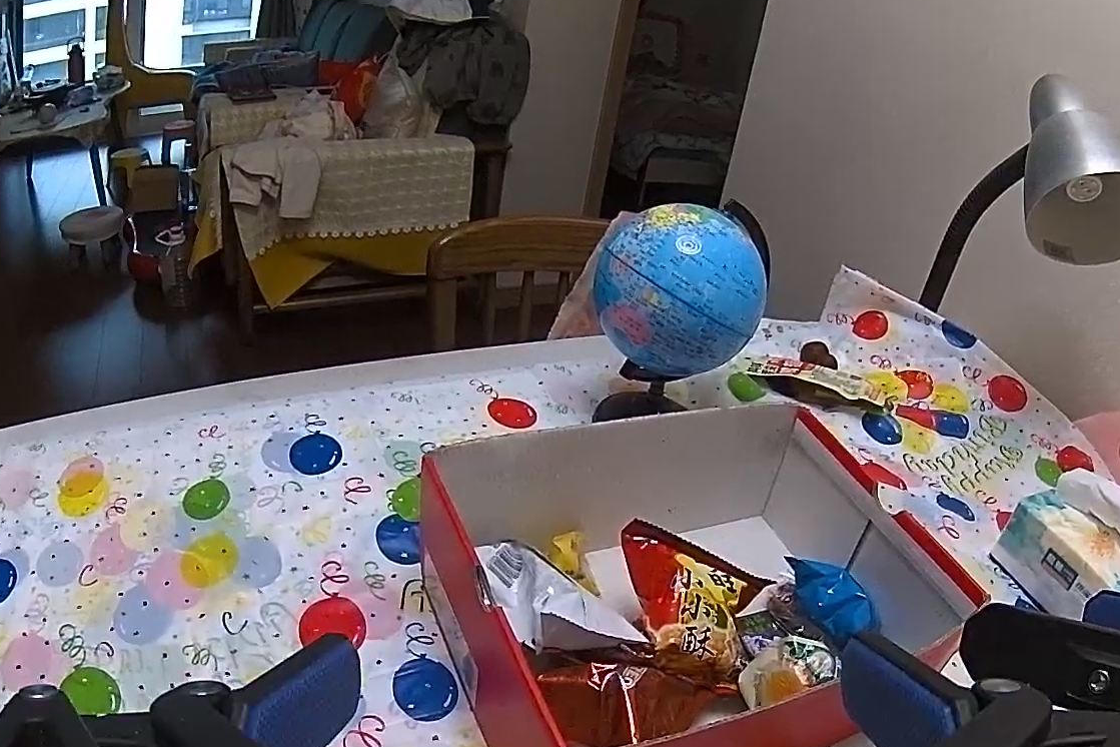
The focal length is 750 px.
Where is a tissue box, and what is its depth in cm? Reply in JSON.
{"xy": [1062, 554], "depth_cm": 53.5}
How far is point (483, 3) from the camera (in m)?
1.96
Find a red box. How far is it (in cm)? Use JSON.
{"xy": [757, 482], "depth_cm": 57.7}
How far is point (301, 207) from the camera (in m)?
1.81
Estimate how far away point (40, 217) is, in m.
2.62
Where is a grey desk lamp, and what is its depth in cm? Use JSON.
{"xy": [1096, 201], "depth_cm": 53.8}
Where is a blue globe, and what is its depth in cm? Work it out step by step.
Location: (679, 282)
Edges: (596, 313), (763, 266)
Span in pixels = sqrt((763 - 596)^2 + (313 - 266)^2) = 173 px
True span: about 13.6 cm
Distance = focal length * true span / span in pixels = 750 * 13.6 / 173 = 59.0 cm
